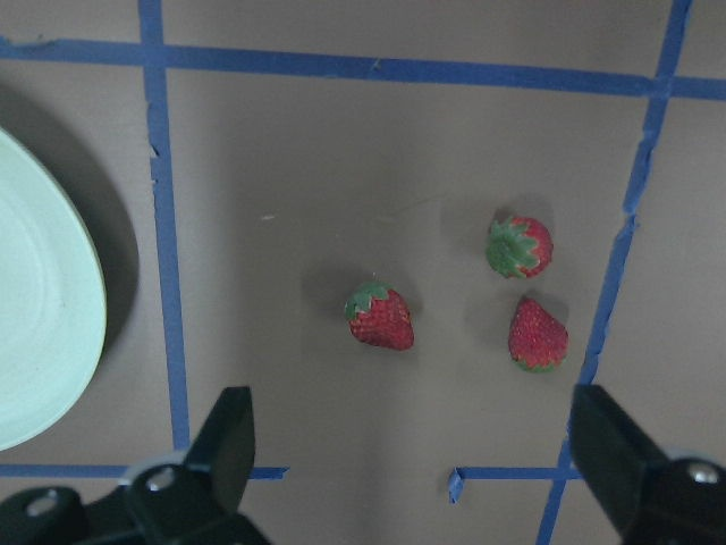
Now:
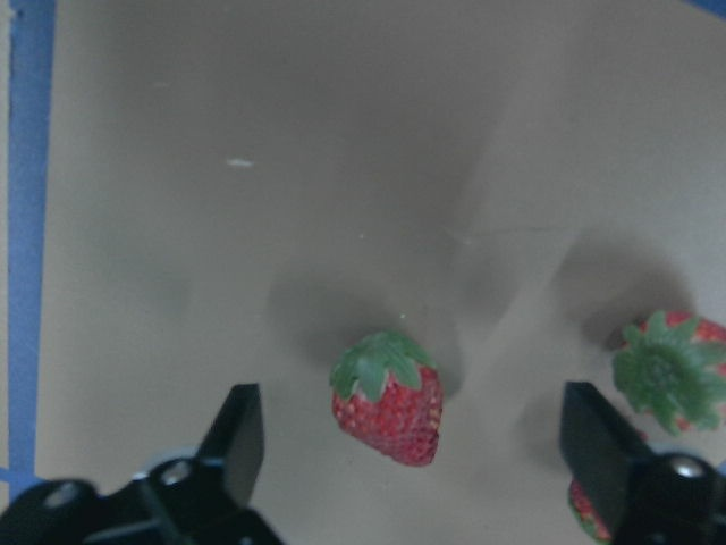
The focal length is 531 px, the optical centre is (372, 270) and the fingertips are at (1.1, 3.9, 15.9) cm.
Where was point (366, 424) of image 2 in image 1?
[368, 325]
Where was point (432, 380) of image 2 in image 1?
[396, 296]
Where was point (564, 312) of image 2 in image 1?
[455, 243]
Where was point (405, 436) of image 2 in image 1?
[389, 325]
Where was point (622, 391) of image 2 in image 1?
[494, 269]
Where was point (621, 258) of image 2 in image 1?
[467, 202]
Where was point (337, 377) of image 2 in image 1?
[347, 310]
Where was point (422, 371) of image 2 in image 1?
[389, 292]
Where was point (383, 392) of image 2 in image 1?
[370, 305]
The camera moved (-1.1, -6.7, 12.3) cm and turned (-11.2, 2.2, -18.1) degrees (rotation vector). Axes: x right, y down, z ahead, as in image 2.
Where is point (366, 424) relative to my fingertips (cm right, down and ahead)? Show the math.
Same point in image 1: (368, 325)
Lens distortion: small
With the camera's turn undone = (368, 325) rotated by (11.2, -2.2, 18.1) degrees = (347, 215)
Shift in y = 215 - 424 = -209 px
Pixels from centre = 215 - 270 = -55 px
Depth = (focal length × move down - pixels from centre × move ahead) / shift = (531 × (-6.7) - (-55) × 12.3) / (-209) = (-3557.7 - (-676.5)) / (-209) = -2881.2 / (-209) = 13.8 cm
Right of the camera = (x - centre x) × depth / focal length = (366 - 372) × 13.8 / 531 = -0.2 cm
Down from the camera = (y - centre y) × depth / focal length = (424 - 270) × 13.8 / 531 = 4.0 cm
From the fingertips = (right, down, depth) - fingertips = (-0.2, 4.0, 13.8) - (1.1, 3.9, 15.9) = (-1.3, 0.1, -2.1) cm
Is that point where the fingertips would close? yes
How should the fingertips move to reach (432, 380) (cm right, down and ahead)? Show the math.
Same point in image 1: (396, 296)
Lens distortion: small
With the camera's turn undone = (396, 296) rotated by (11.2, -2.2, 18.1) degrees = (383, 196)
Shift in y = 196 - 380 = -184 px
Pixels from centre = 196 - 270 = -74 px
Depth = (focal length × move down - pixels from centre × move ahead) / shift = (531 × (-6.7) - (-74) × 12.3) / (-184) = (-3557.7 - (-910.2)) / (-184) = -2647.5 / (-184) = 14.4 cm
Right of the camera = (x - centre x) × depth / focal length = (432 - 372) × 14.4 / 531 = 1.6 cm
Down from the camera = (y - centre y) × depth / focal length = (380 - 270) × 14.4 / 531 = 3.0 cm
From the fingertips = (right, down, depth) - fingertips = (1.6, 3.0, 14.4) - (1.1, 3.9, 15.9) = (0.5, -0.9, -1.5) cm
Is that point where the fingertips would close? maybe
